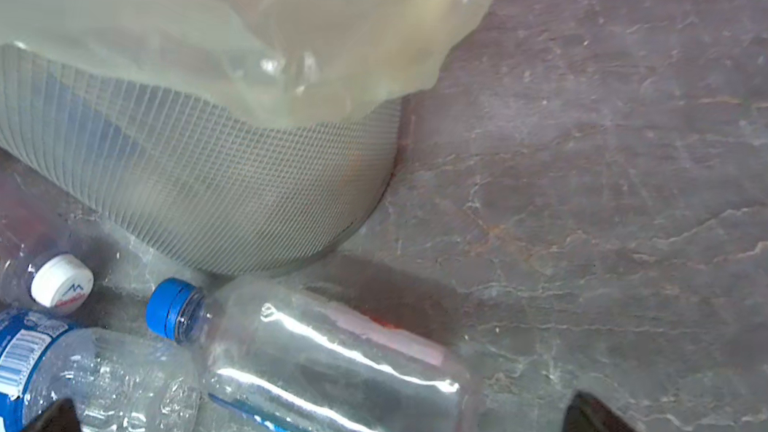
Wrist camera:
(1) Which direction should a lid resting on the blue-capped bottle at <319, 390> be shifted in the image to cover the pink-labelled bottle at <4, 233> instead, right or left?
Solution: left
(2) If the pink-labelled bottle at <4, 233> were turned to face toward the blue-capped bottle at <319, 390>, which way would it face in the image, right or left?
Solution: right
